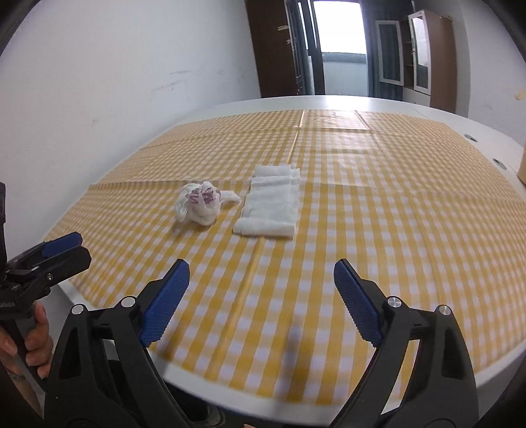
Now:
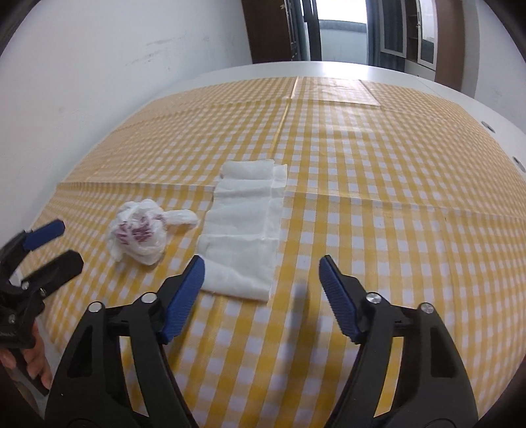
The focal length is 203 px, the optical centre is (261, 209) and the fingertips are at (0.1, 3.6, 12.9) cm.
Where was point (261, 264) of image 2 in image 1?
[288, 213]
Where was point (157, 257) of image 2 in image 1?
[212, 220]
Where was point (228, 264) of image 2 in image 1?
[267, 217]
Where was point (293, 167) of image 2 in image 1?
[303, 171]
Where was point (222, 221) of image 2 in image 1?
[258, 198]
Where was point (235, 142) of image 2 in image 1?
[260, 157]
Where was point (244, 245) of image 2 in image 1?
[277, 205]
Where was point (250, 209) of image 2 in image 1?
[277, 191]
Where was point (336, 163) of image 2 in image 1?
[333, 168]
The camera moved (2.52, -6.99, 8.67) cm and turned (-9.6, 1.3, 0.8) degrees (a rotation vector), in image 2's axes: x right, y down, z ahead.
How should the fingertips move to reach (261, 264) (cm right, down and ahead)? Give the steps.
Same point in image 1: (288, 213)
Lens distortion: small
Without the rotation = (288, 213) rotated by (9.6, -1.3, -0.8) degrees = (283, 178)
Disparity in y = 178 - 264 = -86 px
Pixels from centre = 178 - 209 = -31 px
Depth = (focal length × move down - pixels from centre × move ahead) / disparity = (203 × (-6.99) - (-31) × 8.67) / (-86) = (-1418.97 - (-268.77)) / (-86) = -1150.2 / (-86) = 13.4 cm
Right of the camera ≈ 0.0 cm
Down from the camera ≈ 3.8 cm
Offset = (right, down, depth) - fingertips = (0.0, 3.8, 13.4) - (0.1, 3.6, 12.9) = (-0.1, 0.2, 0.5) cm
Between the fingers? yes
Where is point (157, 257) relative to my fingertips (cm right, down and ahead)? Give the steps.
Same point in image 1: (212, 220)
Lens distortion: too large to triangulate
Depth by eye ≈ 15.7 cm
Right of the camera ≈ -9.0 cm
Down from the camera ≈ 4.2 cm
Offset = (right, down, depth) - fingertips = (-9.0, 4.2, 15.7) - (0.1, 3.6, 12.9) = (-9.1, 0.6, 2.8) cm
Between the fingers? no
